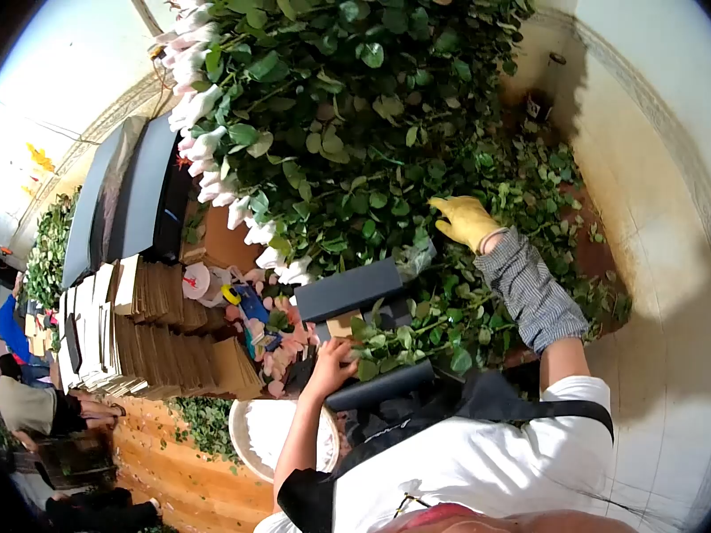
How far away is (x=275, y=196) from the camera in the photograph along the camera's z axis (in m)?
0.52

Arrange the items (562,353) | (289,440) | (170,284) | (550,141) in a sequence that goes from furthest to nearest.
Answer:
(550,141) > (170,284) > (289,440) > (562,353)

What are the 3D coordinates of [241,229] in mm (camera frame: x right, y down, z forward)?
(-313, -101, 701)

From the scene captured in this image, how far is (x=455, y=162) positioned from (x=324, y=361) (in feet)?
1.82

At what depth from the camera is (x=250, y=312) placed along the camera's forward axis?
72.1 cm

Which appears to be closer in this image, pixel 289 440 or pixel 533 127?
pixel 289 440

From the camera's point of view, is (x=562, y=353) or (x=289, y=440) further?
(x=289, y=440)

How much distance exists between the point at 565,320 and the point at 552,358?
76mm

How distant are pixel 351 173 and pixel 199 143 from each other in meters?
0.34

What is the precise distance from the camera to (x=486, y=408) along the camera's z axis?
254mm

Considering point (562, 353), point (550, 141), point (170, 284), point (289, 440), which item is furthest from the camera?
point (550, 141)

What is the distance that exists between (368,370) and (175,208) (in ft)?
2.12

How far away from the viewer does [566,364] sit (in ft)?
0.89

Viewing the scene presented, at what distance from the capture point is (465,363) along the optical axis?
455 mm

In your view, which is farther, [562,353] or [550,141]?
[550,141]

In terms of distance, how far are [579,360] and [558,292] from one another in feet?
0.40

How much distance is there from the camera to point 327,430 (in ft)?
3.59

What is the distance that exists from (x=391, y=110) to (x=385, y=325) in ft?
1.51

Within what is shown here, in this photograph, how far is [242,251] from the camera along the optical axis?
0.72 metres

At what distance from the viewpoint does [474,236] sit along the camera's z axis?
1.402ft

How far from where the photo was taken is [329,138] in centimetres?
47.9

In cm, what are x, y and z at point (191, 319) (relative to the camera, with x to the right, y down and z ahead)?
(-43.1, 13.8, 61.5)

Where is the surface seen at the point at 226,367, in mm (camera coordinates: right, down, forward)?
(-358, 279, 659)
